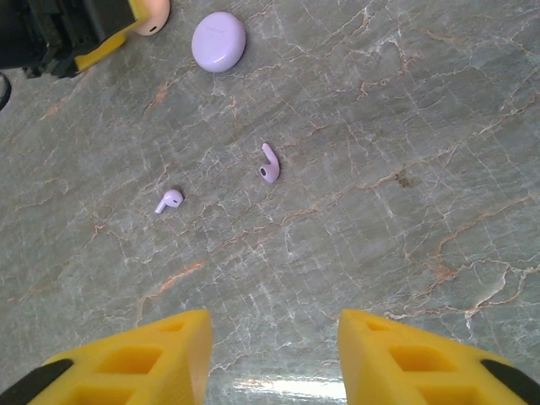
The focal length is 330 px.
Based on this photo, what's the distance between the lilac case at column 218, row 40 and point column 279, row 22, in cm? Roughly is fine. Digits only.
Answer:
5
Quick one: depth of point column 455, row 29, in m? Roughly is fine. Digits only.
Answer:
0.22
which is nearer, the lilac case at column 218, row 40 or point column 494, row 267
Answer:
point column 494, row 267
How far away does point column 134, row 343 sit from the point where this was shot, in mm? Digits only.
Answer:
70
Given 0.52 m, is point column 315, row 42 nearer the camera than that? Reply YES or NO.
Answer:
YES.
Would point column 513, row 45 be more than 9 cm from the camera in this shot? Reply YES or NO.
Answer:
YES.
